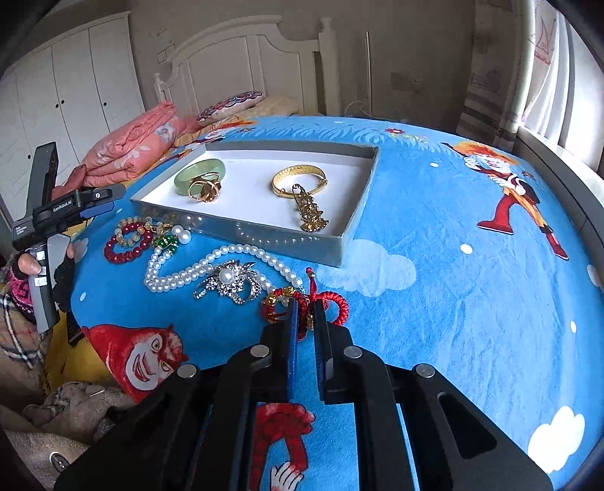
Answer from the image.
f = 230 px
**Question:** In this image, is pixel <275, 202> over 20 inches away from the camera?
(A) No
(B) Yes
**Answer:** (A)

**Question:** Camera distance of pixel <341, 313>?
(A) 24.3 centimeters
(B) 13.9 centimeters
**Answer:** (B)

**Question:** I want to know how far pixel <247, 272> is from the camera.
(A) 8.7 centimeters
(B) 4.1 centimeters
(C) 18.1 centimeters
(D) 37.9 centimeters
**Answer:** (C)

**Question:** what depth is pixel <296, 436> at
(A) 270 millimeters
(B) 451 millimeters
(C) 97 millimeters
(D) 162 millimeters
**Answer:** (C)

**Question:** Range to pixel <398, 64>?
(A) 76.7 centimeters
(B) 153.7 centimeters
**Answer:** (A)

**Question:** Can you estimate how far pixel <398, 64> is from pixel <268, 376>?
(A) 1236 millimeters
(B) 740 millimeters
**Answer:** (A)

